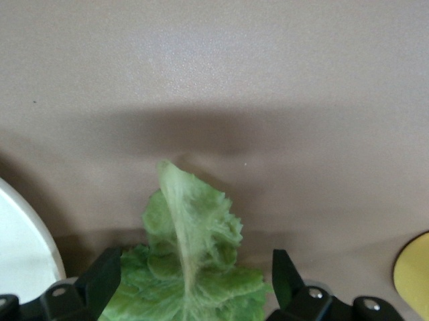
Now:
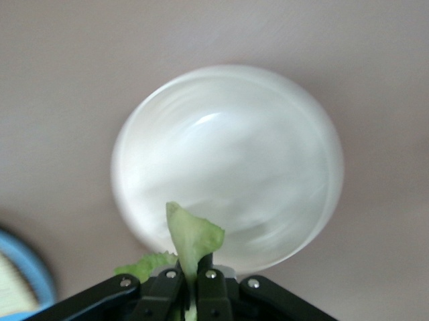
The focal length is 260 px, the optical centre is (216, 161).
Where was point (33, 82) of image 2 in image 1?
out of view
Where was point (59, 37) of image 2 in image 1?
out of view
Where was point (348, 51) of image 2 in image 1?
[124, 155]
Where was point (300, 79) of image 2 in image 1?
[58, 171]
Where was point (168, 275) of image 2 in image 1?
on the gripper
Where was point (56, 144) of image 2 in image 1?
out of view
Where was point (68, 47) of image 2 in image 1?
out of view
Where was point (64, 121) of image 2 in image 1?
out of view
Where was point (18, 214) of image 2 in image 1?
out of view
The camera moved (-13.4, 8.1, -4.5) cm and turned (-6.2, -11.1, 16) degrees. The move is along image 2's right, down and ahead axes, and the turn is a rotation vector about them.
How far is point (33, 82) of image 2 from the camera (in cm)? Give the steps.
Same point in image 1: out of view, so can't triangulate
Depth ~ 24.3 cm
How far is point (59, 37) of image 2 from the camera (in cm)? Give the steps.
Same point in image 1: out of view, so can't triangulate
Depth ~ 22.8 cm
